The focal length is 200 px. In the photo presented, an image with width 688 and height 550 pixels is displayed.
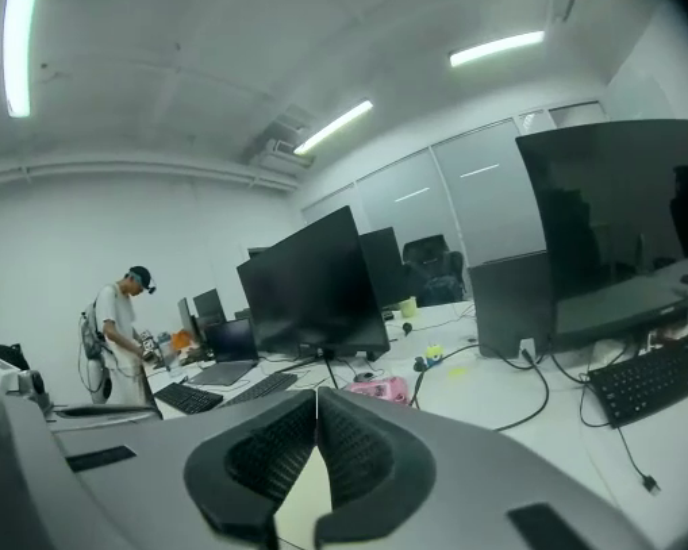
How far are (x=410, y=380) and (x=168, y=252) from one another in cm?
295.1

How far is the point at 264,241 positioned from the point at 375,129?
107.84 inches

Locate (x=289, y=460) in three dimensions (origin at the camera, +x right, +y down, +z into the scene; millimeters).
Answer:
(-21, 83, 70)

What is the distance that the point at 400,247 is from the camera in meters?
3.223

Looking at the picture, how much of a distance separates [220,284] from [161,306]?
2.911ft

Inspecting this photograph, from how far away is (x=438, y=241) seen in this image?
1525 millimetres

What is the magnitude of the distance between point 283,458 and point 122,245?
9.866ft

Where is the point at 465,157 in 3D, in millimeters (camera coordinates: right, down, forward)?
(1768, -1661, 2577)

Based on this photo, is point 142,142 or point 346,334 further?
point 142,142

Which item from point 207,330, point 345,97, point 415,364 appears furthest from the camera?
point 345,97

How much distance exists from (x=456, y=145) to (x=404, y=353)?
3.217m

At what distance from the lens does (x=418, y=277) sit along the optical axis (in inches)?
59.64

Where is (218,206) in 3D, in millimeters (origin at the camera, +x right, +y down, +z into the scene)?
(-1963, -1134, 2809)

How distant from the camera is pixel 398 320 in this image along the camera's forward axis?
1.076 m

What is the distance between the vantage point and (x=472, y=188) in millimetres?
2609

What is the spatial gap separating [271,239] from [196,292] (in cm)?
168.7

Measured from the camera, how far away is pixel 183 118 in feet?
6.186

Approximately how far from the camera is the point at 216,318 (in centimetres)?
161.0

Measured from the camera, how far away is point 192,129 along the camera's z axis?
2.143 m

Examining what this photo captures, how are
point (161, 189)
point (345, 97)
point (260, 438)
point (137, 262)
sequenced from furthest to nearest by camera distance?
point (345, 97) > point (161, 189) > point (137, 262) > point (260, 438)

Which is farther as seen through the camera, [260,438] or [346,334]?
[346,334]

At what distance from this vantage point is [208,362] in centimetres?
101.5
